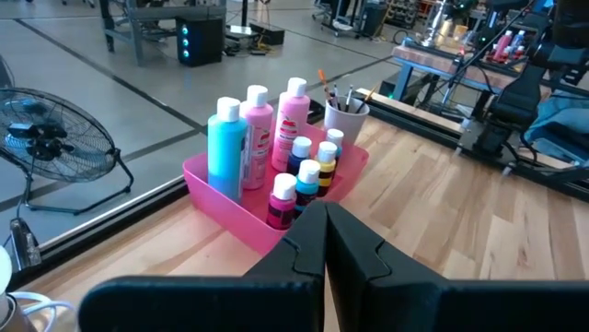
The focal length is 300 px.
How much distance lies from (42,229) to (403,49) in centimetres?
206.0

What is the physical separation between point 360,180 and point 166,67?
3349 mm

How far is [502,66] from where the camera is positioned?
157.2 centimetres

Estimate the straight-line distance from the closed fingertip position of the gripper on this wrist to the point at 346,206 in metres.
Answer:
0.390

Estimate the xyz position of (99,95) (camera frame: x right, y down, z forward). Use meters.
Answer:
(-1.677, -0.620, 2.523)

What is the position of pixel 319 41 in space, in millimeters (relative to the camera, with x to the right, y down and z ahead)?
(423, -2272, 5324)

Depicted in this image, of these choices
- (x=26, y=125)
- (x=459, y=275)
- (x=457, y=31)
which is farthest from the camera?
(x=457, y=31)

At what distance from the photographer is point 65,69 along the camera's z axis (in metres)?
2.845

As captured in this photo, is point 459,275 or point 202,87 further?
point 202,87

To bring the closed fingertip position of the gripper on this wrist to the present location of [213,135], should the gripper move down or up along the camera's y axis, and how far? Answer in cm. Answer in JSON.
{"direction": "up", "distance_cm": 6.0}

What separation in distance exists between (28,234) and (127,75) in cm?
315.2

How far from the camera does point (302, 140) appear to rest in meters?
0.443

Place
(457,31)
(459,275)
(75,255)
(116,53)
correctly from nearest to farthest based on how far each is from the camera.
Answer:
(75,255) → (459,275) → (457,31) → (116,53)

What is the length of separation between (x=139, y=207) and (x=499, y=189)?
25.87 inches

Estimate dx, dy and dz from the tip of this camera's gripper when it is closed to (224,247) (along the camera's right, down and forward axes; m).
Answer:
(-0.104, 0.084, 0.277)

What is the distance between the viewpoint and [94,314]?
0.116 feet

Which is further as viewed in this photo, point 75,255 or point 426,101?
point 426,101

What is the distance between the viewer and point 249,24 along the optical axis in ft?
14.990

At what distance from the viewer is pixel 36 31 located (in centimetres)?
359.0

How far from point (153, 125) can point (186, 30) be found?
151.2cm

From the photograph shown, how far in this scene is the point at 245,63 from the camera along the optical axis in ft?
12.504

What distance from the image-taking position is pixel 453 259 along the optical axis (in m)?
0.429

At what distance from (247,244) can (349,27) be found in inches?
241.44

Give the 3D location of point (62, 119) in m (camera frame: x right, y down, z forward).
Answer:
(-0.996, -0.207, 1.255)

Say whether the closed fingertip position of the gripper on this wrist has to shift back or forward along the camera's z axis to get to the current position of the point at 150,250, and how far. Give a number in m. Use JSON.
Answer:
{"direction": "forward", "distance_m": 0.256}

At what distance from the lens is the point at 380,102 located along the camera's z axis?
86.7cm

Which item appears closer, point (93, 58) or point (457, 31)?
point (457, 31)
